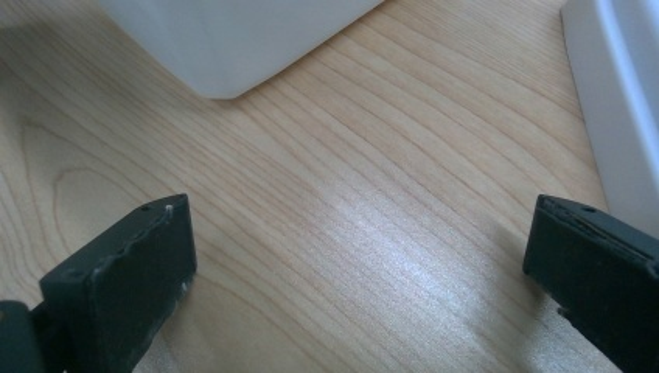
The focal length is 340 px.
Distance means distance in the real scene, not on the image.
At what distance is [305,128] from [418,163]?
0.041 m

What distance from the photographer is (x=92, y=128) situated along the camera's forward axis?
120mm

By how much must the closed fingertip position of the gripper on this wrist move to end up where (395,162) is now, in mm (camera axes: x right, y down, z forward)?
(13, -14, 1)

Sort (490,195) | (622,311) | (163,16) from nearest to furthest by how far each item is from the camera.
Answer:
1. (622,311)
2. (163,16)
3. (490,195)

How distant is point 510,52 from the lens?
136 mm

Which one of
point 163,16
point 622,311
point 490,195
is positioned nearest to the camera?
point 622,311

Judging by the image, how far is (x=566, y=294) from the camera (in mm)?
72

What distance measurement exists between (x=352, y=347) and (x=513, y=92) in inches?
4.21

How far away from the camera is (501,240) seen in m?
0.101

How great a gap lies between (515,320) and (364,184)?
57mm

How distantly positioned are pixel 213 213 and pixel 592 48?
0.469 ft

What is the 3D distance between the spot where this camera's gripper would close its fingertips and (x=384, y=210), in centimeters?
1.1

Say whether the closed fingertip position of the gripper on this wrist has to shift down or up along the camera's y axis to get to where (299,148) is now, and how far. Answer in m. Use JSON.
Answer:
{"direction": "up", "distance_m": 0.019}

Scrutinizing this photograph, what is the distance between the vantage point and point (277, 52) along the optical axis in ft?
0.381

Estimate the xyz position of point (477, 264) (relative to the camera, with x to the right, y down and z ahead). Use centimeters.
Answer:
(4.3, 2.3, 9.8)

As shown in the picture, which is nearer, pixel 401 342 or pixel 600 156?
pixel 401 342

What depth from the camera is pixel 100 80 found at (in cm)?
13.0

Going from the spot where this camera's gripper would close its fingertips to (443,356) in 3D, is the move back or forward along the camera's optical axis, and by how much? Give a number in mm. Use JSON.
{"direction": "back", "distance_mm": 25}

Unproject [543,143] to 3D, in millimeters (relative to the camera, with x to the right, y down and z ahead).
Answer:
(74, -15, 116)

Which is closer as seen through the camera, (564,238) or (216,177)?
(564,238)

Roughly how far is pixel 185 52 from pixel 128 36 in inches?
2.49

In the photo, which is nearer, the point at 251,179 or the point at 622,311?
the point at 622,311

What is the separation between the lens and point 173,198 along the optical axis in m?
0.080

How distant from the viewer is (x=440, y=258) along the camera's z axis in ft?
0.323

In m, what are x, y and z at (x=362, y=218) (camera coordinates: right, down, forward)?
(0.010, 0.010, 0.104)

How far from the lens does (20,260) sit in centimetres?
9.9

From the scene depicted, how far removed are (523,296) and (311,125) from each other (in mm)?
84
